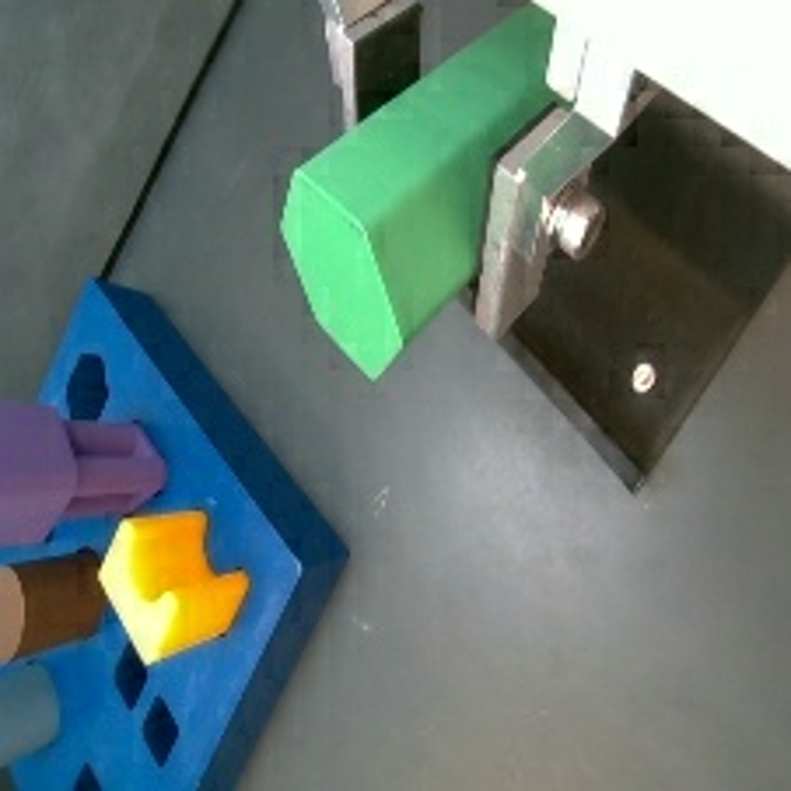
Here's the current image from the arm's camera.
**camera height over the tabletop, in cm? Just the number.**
29.4

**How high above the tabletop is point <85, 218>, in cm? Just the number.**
2.6

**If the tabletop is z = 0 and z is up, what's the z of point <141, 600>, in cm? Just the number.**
9.9

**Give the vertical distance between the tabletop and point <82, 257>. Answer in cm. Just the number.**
1.9

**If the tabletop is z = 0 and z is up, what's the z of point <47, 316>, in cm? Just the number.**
2.3

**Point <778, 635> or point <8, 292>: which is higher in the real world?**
point <8, 292>

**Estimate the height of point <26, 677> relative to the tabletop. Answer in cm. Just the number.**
6.3

